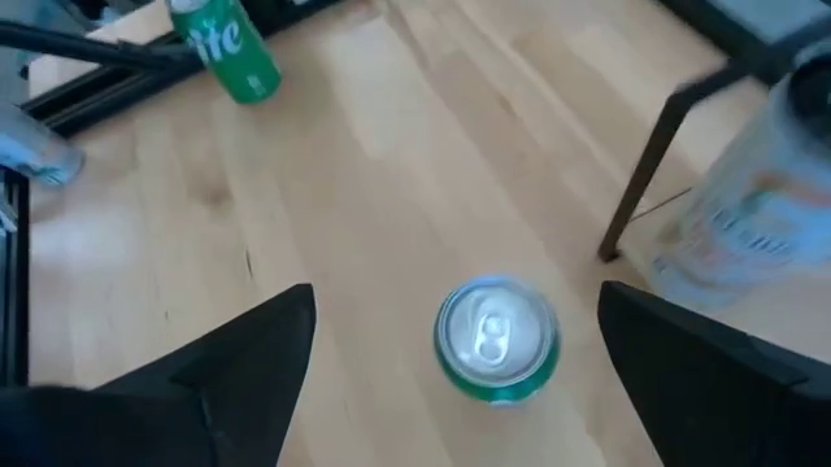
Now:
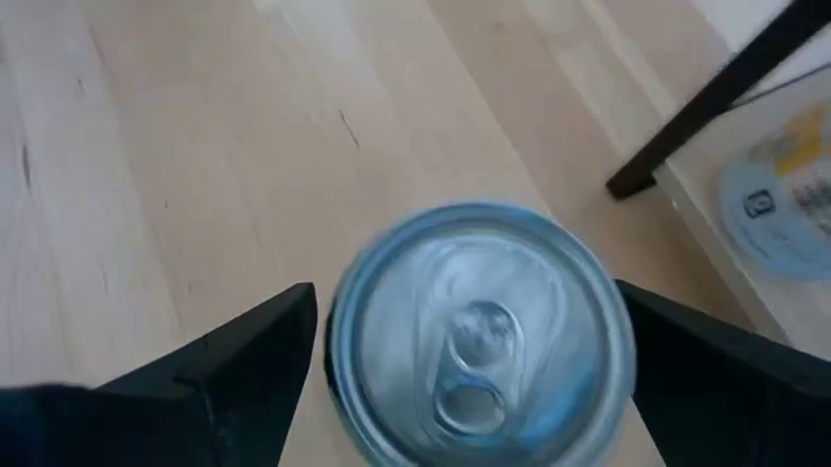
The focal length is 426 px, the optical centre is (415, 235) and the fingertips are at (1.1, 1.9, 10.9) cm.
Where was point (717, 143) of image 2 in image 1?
[645, 229]
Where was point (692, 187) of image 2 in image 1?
[639, 256]
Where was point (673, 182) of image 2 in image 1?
[625, 253]
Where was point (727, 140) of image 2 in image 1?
[648, 231]
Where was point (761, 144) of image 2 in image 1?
[658, 232]
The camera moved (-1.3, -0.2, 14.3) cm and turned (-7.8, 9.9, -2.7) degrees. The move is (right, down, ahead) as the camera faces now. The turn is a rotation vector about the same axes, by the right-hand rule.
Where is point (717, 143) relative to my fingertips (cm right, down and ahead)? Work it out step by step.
In image 1: (645, 229)
Lens distortion: small
Corrected for the turn = (645, 229) rotated by (7.8, -9.9, 2.7) degrees = (560, 182)
Disparity in x = 560 − 717 = -157 px
Pixels from centre = 560 − 415 = 145 px
Depth = (focal length × move right − pixels from centre × move ahead) ÷ disparity = (426 × (-1.3) − 145 × 14.3) ÷ (-157) = (-553.8 − 2073.5) ÷ (-157) = -2627.3 ÷ (-157) = 16.7 cm
Right of the camera ≈ 12.0 cm
Down from the camera ≈ -3.7 cm
From the fingertips = (right, down, depth) − fingertips = (12.0, -3.7, 16.7) − (1.1, 1.9, 10.9) = (10.9, -5.6, 5.8) cm
Between the fingers? no
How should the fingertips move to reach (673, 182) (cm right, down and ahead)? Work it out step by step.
In image 1: (625, 253)
Lens distortion: small
Corrected for the turn = (625, 253) rotated by (7.8, -9.9, 2.7) degrees = (540, 203)
Disparity in x = 540 − 673 = -133 px
Pixels from centre = 540 − 415 = 125 px
Depth = (focal length × move right − pixels from centre × move ahead) ÷ disparity = (426 × (-1.3) − 125 × 14.3) ÷ (-133) = (-553.8 − 1787.5) ÷ (-133) = -2341.3 ÷ (-133) = 17.6 cm
Right of the camera = (x − centre x) × depth ÷ focal length = (673 − 415) × 17.6 ÷ 426 = 10.7 cm
Down from the camera = (y − centre y) × depth ÷ focal length = (182 − 235) × 17.6 ÷ 426 = -2.2 cm
From the fingertips = (right, down, depth) − fingertips = (10.7, -2.2, 17.6) − (1.1, 1.9, 10.9) = (9.6, -4.1, 6.7) cm
Between the fingers? no
